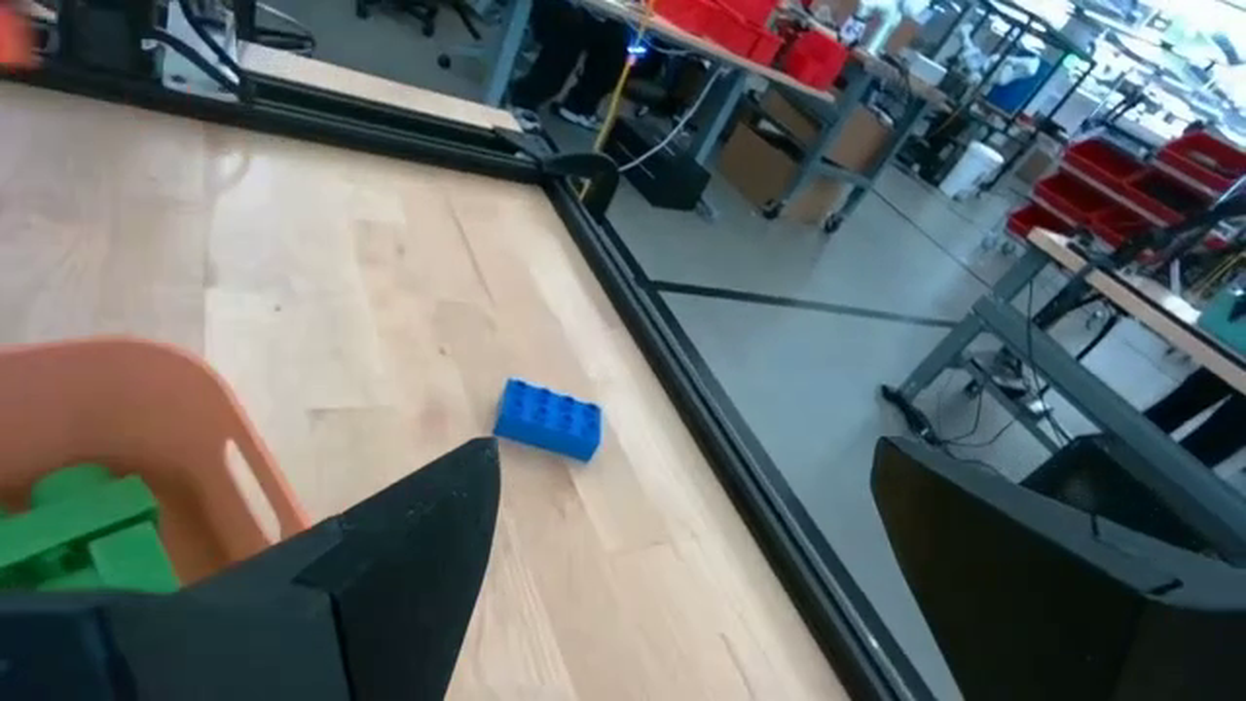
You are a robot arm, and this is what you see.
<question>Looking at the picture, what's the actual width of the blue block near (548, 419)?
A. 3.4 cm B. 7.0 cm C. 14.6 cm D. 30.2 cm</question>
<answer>A.</answer>
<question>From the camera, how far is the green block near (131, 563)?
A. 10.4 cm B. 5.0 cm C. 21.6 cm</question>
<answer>C.</answer>
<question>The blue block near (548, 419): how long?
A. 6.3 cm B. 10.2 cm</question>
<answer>A.</answer>
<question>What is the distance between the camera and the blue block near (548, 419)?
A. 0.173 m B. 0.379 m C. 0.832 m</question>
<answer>B.</answer>
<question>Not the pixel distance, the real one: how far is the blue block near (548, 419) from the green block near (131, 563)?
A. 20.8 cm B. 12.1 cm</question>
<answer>A.</answer>
